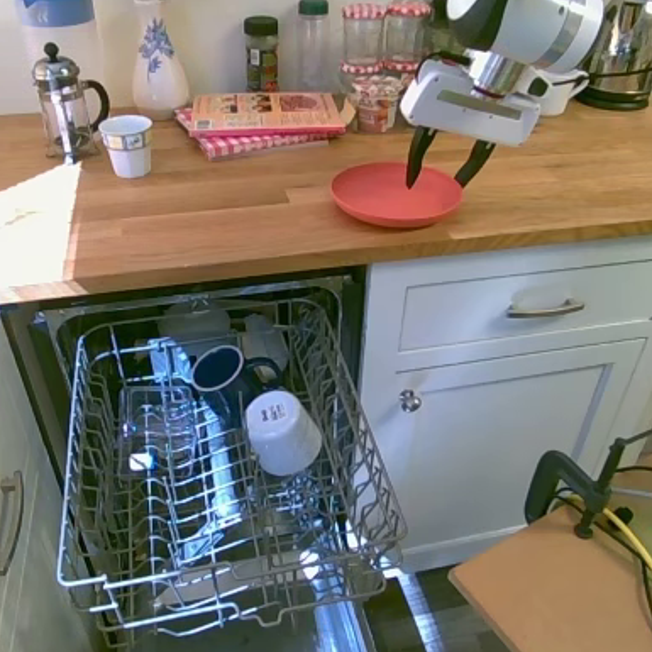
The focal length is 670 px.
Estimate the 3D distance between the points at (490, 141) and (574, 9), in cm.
24.3
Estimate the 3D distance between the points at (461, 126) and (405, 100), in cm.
8.8
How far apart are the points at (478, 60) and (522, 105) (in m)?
0.106
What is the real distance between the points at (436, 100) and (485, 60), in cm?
7.6
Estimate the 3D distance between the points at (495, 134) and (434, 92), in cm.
12.4
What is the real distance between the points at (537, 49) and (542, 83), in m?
0.151
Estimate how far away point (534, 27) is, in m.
0.729
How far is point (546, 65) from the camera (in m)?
0.776
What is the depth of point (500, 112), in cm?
92.5
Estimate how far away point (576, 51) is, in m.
0.753
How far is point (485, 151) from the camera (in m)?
0.968
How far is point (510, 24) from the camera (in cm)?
72.4
